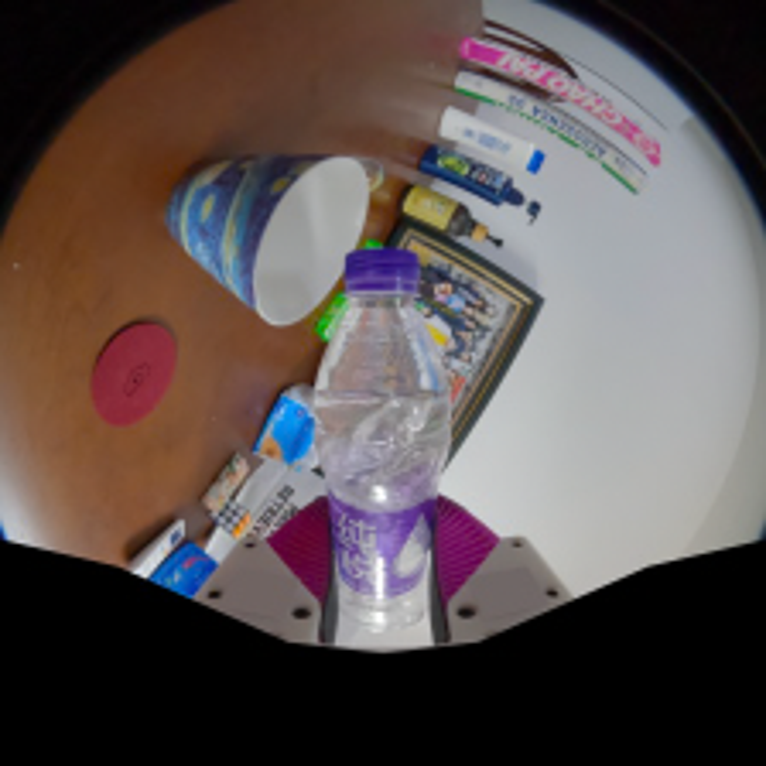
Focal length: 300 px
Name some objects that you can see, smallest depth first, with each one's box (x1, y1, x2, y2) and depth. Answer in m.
- blue and white packet: [150, 540, 219, 598]; 0.317 m
- dark blue pump bottle: [417, 144, 523, 205]; 0.421 m
- bright green object: [315, 294, 349, 342]; 0.476 m
- blue and white packet: [253, 383, 318, 472]; 0.496 m
- framed group photo: [386, 215, 544, 458]; 0.588 m

